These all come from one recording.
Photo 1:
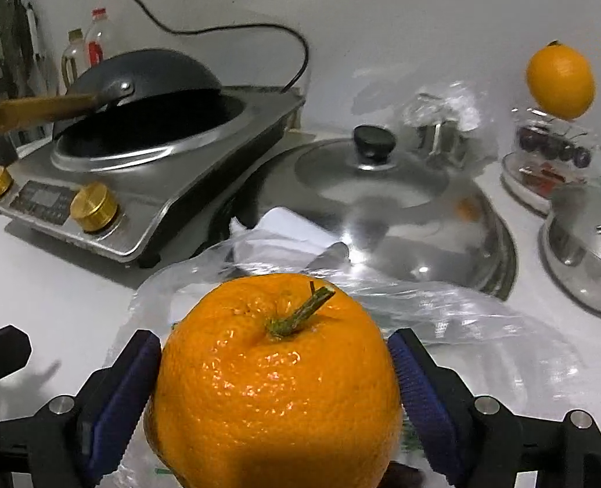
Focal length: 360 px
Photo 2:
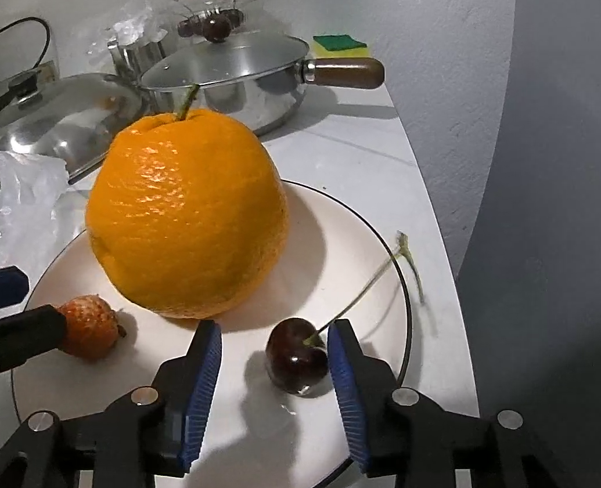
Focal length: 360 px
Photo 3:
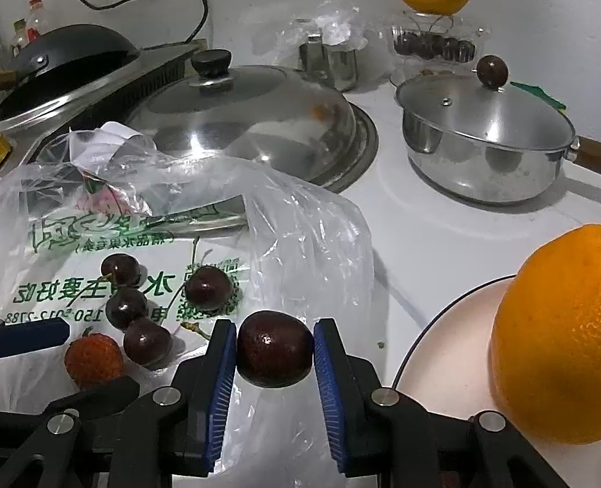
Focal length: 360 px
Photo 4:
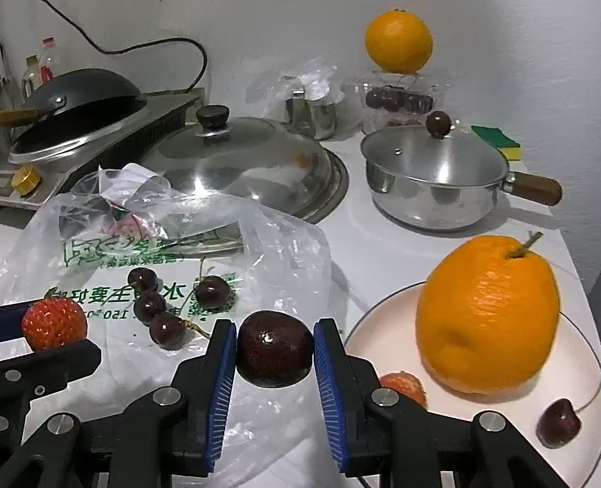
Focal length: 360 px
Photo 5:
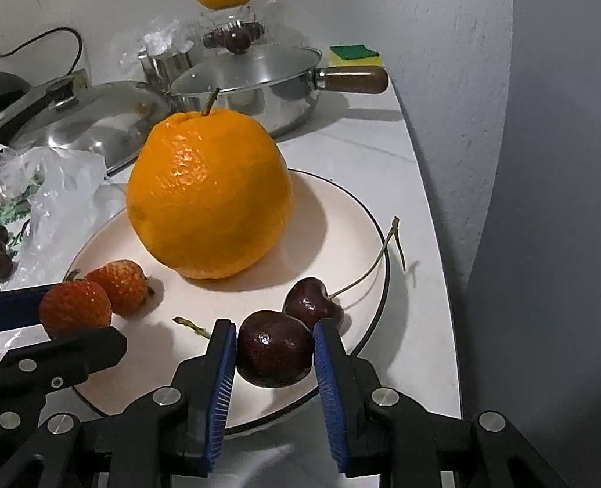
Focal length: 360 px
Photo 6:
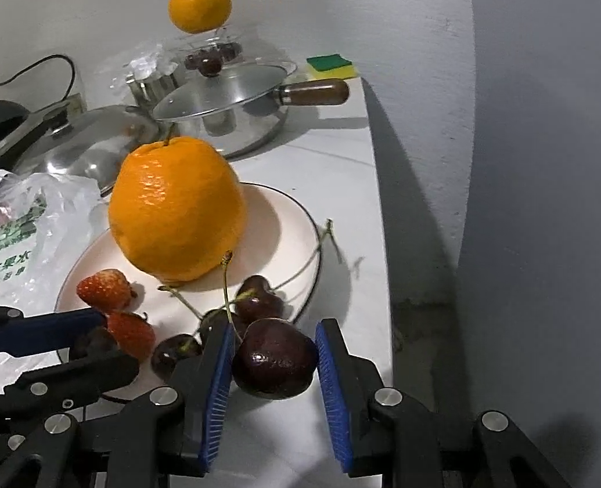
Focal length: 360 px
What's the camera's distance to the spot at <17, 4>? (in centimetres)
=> About 48.8 centimeters.
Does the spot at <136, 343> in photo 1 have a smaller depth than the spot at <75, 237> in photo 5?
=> Yes.
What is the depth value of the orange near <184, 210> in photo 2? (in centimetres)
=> About 11.6 centimeters.
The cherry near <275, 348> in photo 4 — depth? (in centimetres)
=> About 11.2 centimeters.
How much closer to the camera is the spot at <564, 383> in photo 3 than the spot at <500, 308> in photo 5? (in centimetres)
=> 35.7 centimeters.
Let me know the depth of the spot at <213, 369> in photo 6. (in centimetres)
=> About 9.2 centimeters.
